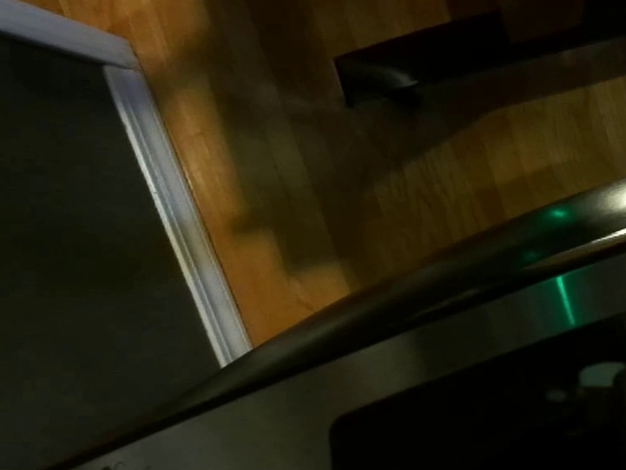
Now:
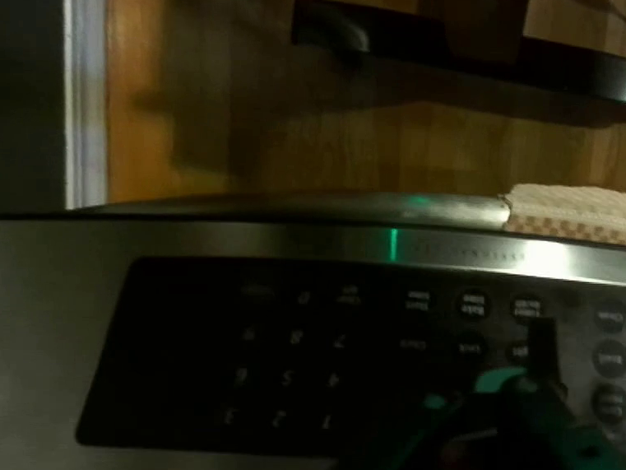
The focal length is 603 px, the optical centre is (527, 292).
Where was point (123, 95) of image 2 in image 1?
[221, 226]
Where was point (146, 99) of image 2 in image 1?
[242, 222]
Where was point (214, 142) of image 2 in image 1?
[315, 237]
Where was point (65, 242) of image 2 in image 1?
[240, 434]
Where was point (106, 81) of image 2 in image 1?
[202, 221]
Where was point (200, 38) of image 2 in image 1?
[265, 143]
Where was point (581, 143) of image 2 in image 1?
out of view
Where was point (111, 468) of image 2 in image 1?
out of view
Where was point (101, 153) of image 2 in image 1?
[223, 290]
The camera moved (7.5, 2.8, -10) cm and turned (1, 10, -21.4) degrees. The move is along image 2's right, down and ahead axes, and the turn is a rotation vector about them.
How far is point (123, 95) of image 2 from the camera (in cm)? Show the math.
In image 1: (221, 226)
Lens distortion: small
Without the rotation = (221, 226) rotated by (-1, -10, 21.4) degrees = (129, 91)
Parallax in x = 129 - 123 = 6 px, too small to triangulate
Depth: about 106.6 cm
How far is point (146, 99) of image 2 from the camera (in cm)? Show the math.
In image 1: (242, 222)
Lens distortion: small
Without the rotation = (242, 222) rotated by (-1, -10, 21.4) degrees = (154, 97)
Parallax in x = 154 - 146 = 8 px, too small to triangulate
Depth: about 106.9 cm
